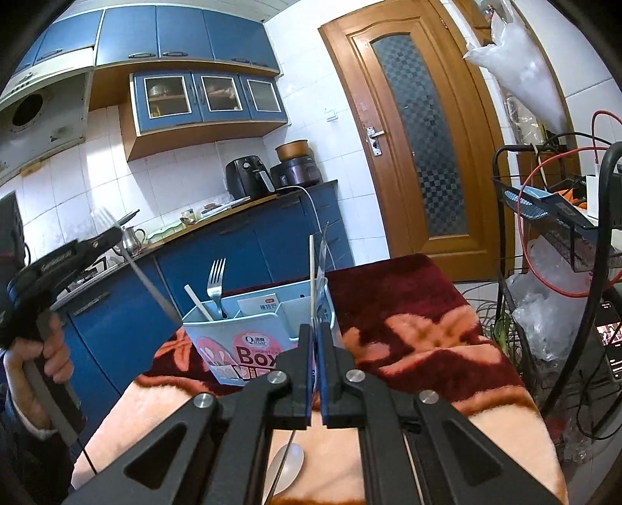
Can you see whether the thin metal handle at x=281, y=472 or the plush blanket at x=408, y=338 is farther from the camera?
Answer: the plush blanket
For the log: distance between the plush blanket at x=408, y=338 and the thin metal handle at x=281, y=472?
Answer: 22.0 centimeters
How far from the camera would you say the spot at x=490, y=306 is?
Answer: 101.6 centimeters
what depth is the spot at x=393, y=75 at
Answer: 94.9 centimeters
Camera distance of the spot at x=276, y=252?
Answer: 114.7 centimeters
